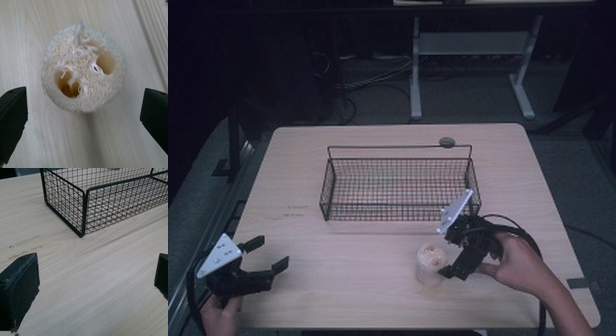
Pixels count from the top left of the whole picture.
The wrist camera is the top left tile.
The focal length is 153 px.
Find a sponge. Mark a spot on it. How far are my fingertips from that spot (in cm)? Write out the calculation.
Where the fingertips would meet: pixel (81, 92), depth ≈ 11.2 cm
Sponge: pixel (83, 79), depth ≈ 10.6 cm
Ahead = object depth − fingertip depth = 10.6 − 11.2 = -0.6 cm
Right of the fingertips ≈ 0.1 cm
Down from the fingertips ≈ -1.0 cm
Total distance = √(ahead² + right² + down²) = √((-0.6)² + 0.1² + (-1.0)²) = 1.2 cm
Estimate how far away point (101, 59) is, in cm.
10.8
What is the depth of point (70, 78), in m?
0.11
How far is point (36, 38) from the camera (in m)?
0.20
